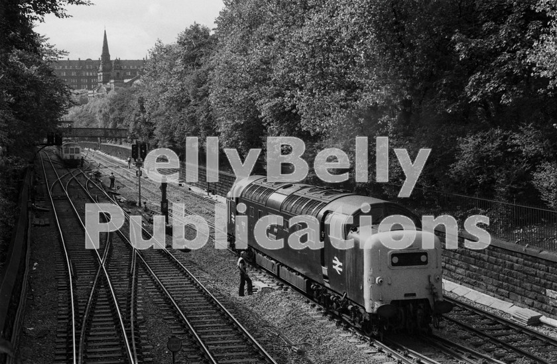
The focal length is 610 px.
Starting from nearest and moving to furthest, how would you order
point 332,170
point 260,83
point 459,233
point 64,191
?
1. point 459,233
2. point 332,170
3. point 260,83
4. point 64,191

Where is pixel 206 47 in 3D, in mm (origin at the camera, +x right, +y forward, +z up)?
(-7185, 61312, 13443)

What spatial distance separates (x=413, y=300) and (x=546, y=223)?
627 centimetres

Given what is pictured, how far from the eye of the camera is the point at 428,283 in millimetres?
14422

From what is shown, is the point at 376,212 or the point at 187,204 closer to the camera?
the point at 376,212

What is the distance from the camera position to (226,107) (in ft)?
140

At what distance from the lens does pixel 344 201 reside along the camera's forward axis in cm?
1614

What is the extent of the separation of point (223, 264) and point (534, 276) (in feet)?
38.9

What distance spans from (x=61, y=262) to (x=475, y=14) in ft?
60.7

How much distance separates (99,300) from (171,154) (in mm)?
46560

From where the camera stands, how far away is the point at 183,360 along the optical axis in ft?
44.7

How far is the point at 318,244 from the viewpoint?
54.4 feet

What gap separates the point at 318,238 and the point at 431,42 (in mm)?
10306

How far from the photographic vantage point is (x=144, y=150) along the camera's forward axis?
1462 inches

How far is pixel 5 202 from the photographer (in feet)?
63.2

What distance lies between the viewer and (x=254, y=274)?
73.7ft

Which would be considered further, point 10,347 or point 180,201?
point 180,201

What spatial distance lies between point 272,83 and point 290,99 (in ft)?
12.8

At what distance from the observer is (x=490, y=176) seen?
21516mm

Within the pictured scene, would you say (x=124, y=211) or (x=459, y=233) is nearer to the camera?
(x=459, y=233)

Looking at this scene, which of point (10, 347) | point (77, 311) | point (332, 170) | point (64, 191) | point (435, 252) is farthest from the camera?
point (64, 191)

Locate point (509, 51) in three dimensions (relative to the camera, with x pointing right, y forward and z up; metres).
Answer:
(7.96, 21.14, 4.50)

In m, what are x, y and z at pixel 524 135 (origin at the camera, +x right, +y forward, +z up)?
(7.93, 19.77, 1.49)
